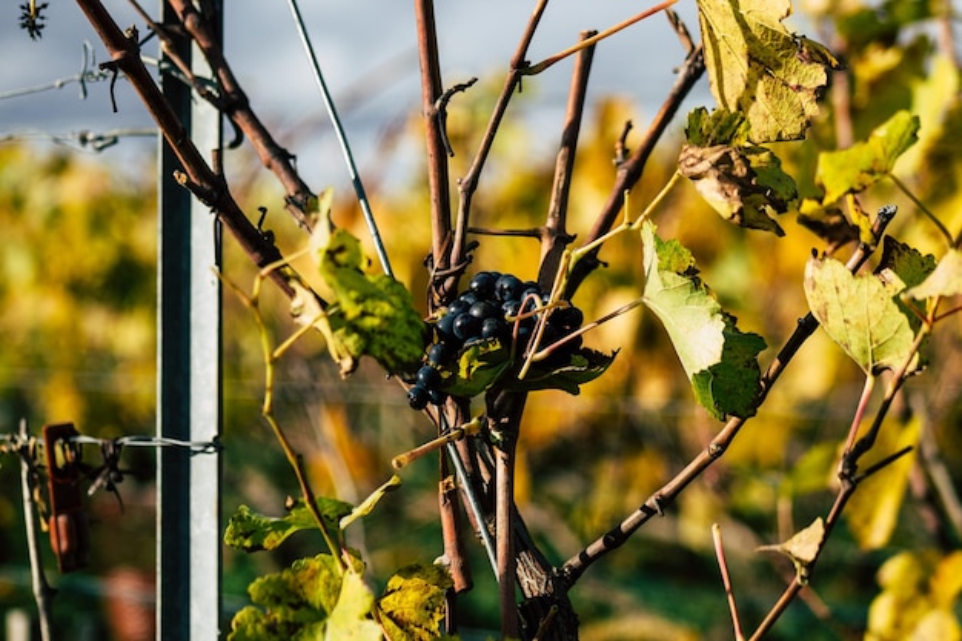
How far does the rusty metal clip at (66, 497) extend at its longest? approx. 9.1 centimeters
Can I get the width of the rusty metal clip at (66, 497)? approx. 2.0 centimeters
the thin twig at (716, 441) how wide approx. 0.8 centimeters
